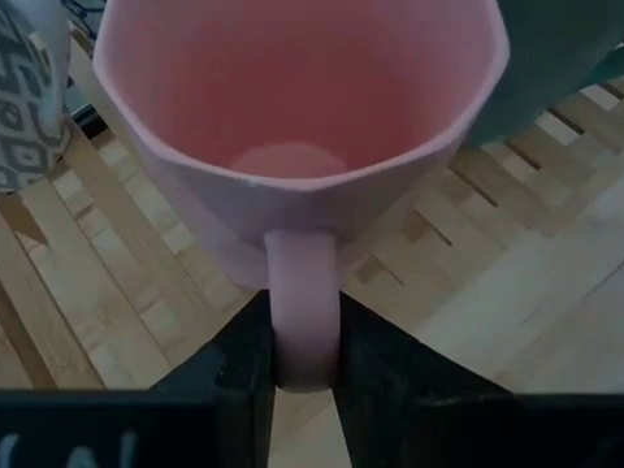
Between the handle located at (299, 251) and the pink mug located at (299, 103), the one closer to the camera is the handle.
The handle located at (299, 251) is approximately 14 millimeters in width.
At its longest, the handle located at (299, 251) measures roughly 33 millimeters.
